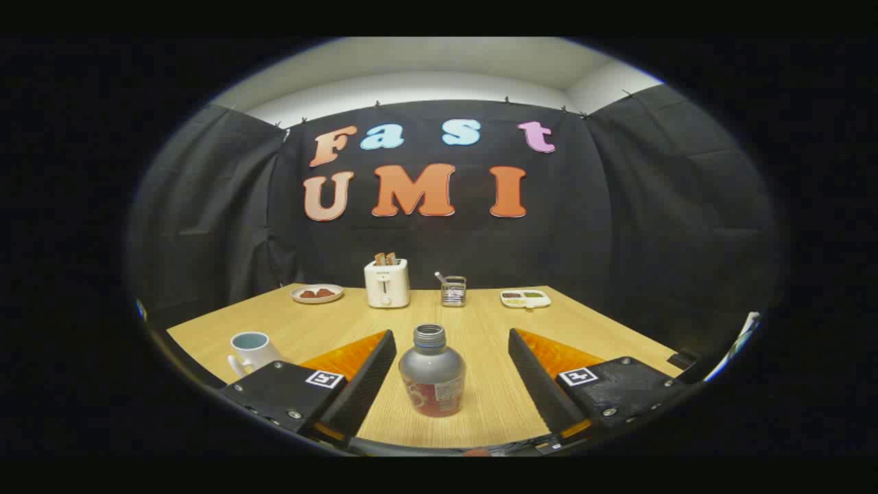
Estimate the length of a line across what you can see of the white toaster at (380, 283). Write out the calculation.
True size ≈ 15.1 cm
Edges: (365, 285), (409, 282)
Apparent size = √((409 - 365)² + (285 - 282)²) = 44 px
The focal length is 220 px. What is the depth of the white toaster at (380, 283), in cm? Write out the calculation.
Distance = focal length · true size / apparent size = 220 · 15.1 / 44 = 75.5 cm
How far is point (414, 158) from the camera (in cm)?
95.8
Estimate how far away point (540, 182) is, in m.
0.962
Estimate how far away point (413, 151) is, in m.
0.953
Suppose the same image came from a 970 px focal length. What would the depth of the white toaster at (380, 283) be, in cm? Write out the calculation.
Distance = focal length · true size / apparent size = 970 · 15.1 / 44 = 332.9 cm
